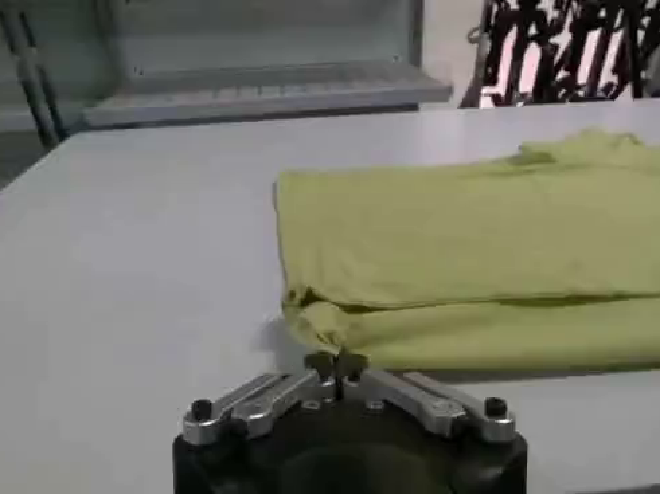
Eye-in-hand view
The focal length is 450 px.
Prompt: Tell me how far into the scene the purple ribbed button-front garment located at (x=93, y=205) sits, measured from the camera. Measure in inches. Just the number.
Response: No purple ribbed button-front garment in this image.

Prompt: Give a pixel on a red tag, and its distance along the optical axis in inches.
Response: Not in this picture.

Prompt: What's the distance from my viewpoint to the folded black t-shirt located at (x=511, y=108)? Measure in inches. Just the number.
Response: Not found.

Prompt: Locate the T-shirt with one point.
Response: (x=508, y=274)

